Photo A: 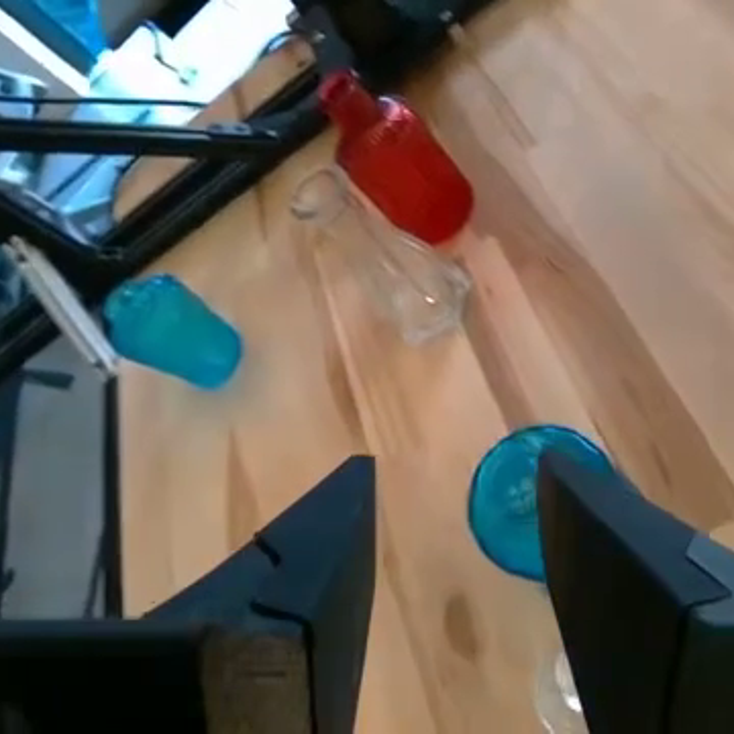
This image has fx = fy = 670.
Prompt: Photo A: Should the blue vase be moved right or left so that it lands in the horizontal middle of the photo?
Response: right

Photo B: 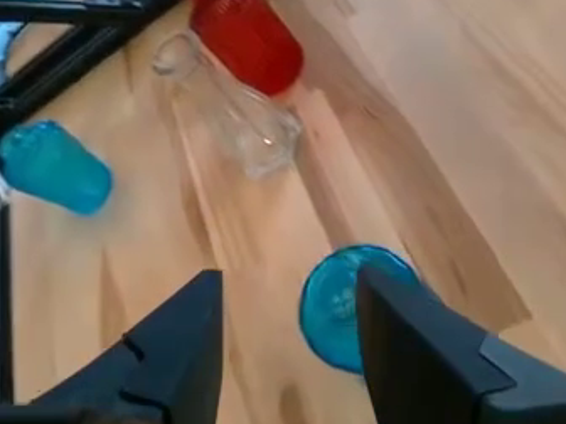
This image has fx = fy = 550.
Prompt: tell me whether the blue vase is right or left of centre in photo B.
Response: left

